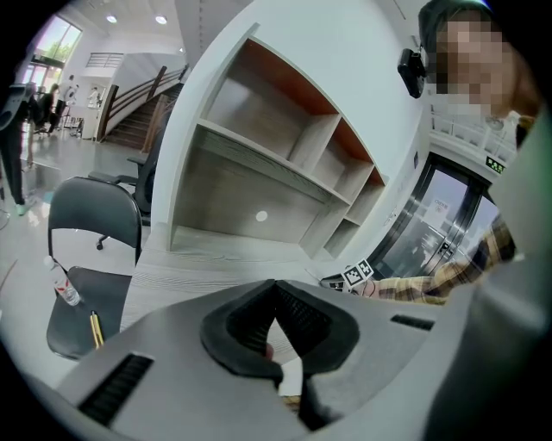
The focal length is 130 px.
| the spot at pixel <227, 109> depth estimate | 28.5cm |
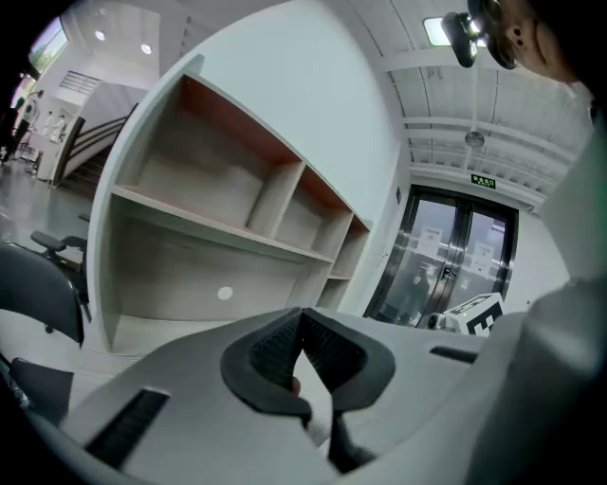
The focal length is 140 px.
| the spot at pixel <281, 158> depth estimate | 33.3cm |
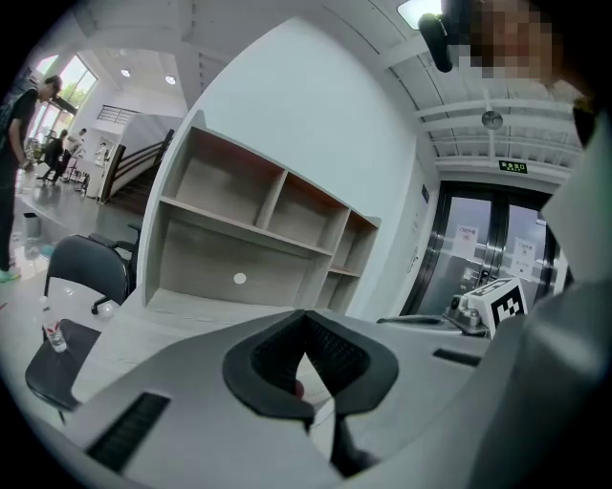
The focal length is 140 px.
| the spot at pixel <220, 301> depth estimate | 51.5cm |
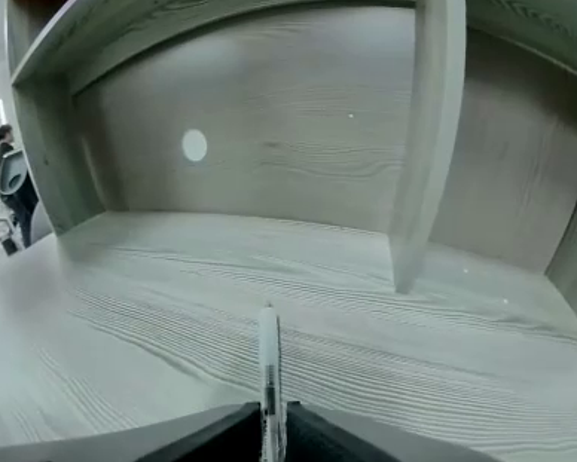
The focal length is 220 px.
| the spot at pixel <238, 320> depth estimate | 15.8cm |
